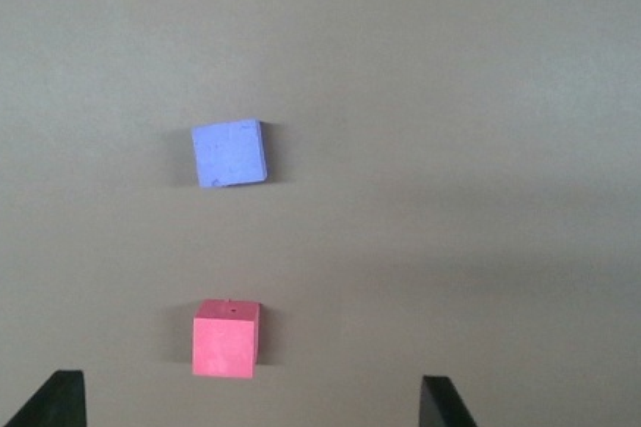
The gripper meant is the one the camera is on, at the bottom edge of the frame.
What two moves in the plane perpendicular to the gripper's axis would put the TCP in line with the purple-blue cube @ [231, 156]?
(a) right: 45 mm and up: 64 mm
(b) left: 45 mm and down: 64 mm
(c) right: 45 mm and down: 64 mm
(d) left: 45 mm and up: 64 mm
(d) left: 45 mm and up: 64 mm
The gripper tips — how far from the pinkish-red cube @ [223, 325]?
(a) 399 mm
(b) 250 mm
(a) 399 mm
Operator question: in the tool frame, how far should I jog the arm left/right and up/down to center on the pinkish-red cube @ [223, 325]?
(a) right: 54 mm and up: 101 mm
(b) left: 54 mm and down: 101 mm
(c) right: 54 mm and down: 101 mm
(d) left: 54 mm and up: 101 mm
(b) left: 54 mm and down: 101 mm
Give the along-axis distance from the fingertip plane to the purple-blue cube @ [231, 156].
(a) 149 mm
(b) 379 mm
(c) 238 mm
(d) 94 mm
(b) 379 mm
